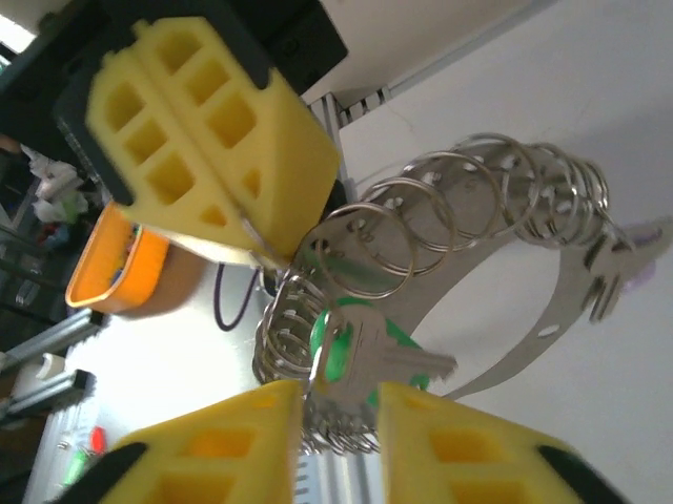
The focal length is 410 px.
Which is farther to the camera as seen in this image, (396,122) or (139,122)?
(396,122)

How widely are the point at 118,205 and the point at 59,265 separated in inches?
140.09

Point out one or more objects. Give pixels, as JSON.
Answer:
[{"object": "flat perforated metal strip", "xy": [547, 326]}, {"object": "key", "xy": [363, 355]}]

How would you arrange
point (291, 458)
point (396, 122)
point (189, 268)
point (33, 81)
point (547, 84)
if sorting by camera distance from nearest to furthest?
point (291, 458)
point (33, 81)
point (547, 84)
point (396, 122)
point (189, 268)

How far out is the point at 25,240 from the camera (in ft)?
10.220

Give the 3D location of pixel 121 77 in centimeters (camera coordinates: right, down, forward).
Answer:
(-5.2, -4.2, 9.9)

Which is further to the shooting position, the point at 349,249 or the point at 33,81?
the point at 33,81

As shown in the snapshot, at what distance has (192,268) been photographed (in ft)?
2.143

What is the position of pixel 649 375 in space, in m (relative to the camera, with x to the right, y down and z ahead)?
(0.222, 0.087, 0.288)

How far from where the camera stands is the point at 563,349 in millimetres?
325

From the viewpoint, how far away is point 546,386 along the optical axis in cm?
31.8

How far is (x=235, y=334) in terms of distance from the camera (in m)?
0.529

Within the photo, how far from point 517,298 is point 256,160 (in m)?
0.332

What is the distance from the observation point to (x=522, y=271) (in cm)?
37.3

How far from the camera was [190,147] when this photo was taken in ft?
0.306

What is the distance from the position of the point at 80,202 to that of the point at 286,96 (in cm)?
351.3

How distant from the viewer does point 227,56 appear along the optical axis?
0.093 m

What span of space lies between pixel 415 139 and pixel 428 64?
0.162 metres
